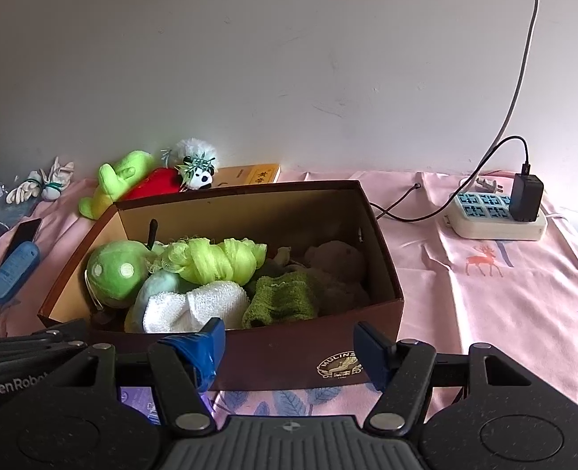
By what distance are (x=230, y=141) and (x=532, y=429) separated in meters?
0.69

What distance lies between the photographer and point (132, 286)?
0.32 metres

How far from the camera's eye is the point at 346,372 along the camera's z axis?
0.882 ft

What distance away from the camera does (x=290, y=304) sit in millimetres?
274

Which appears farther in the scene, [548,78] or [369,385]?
[548,78]

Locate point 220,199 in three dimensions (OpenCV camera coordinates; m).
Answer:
(-0.085, -0.044, 0.406)

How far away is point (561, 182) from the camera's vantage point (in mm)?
593

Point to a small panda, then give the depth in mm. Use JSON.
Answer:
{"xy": [199, 173], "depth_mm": 626}

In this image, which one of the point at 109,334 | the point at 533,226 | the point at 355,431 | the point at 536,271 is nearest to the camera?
the point at 355,431

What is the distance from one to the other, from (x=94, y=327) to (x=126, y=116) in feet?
1.71

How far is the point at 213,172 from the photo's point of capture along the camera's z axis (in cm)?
65.9

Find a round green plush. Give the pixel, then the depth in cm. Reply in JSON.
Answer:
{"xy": [117, 273], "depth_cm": 30.9}

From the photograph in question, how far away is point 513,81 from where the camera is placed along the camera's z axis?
499 mm

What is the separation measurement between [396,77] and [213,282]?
50.1 centimetres

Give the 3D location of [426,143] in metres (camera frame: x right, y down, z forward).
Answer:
(0.279, -0.187, 0.616)

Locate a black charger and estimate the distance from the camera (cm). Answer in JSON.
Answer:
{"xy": [526, 198], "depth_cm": 39.4}

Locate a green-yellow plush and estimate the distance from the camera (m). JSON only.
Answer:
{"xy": [115, 182], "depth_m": 0.578}

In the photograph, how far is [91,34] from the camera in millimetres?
544

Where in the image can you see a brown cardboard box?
(386, 266)

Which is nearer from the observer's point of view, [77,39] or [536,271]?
[536,271]

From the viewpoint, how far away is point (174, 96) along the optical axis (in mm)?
624

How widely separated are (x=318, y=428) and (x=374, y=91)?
62.6 cm

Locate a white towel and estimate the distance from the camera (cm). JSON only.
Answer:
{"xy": [195, 304], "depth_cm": 27.5}
